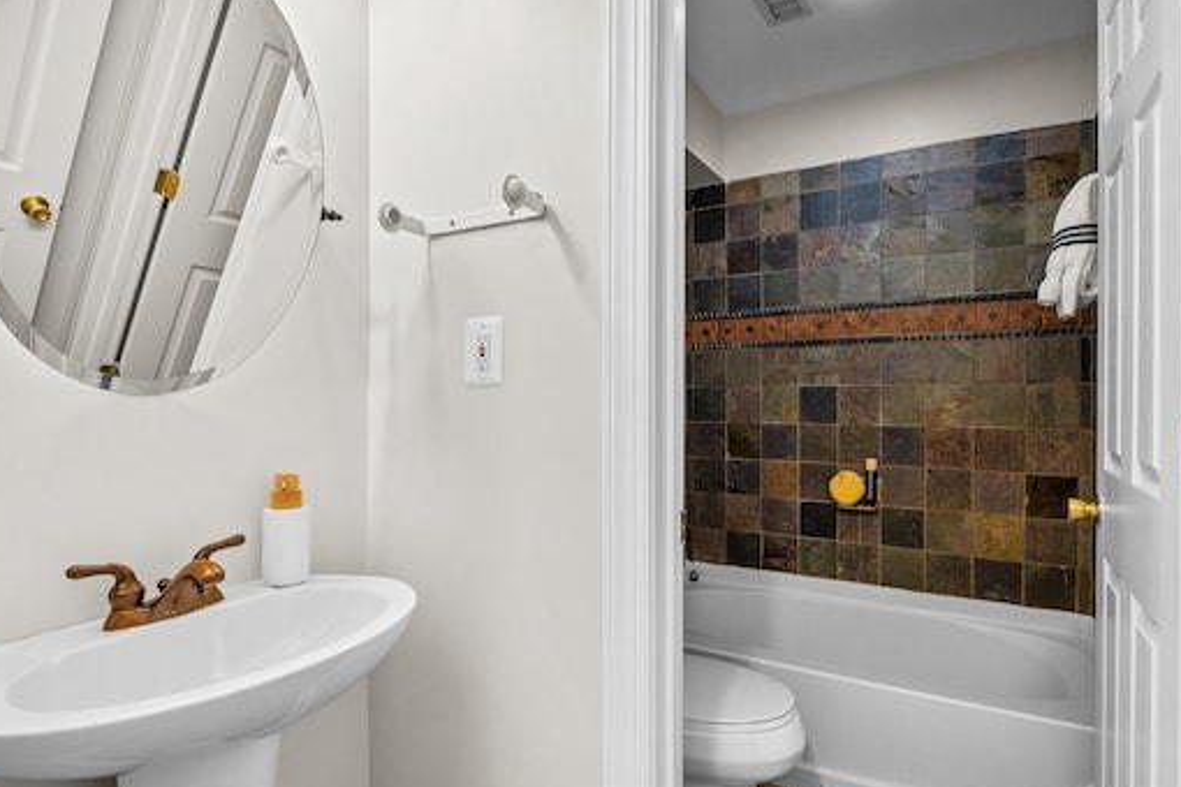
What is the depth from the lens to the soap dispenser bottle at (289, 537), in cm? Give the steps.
Opposite edges: (286, 472), (285, 587)
True size across the line of sight ≈ 19.2 cm
Size in the image = √((286 − 285)² + (587 − 472)²) = 115 px
Focal length ≈ 690 px
Depth = focal length × true size / size in the image = 690 × 19.2 / 115 = 115.2 cm
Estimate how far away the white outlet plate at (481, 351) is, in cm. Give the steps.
Opposite edges: (484, 316), (482, 386)
True size across the line of sight ≈ 12.4 cm
Size in the image = √((484 − 482)² + (386 − 316)²) = 70 px
Depth = focal length × true size / size in the image = 690 × 12.4 / 70 = 122.2 cm
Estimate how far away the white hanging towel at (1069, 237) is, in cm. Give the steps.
Opposite edges: (1074, 184), (1071, 318)
True size across the line of sight ≈ 29.1 cm
Size in the image = √((1074 − 1071)² + (318 − 184)²) = 134 px
Depth = focal length × true size / size in the image = 690 × 29.1 / 134 = 149.8 cm
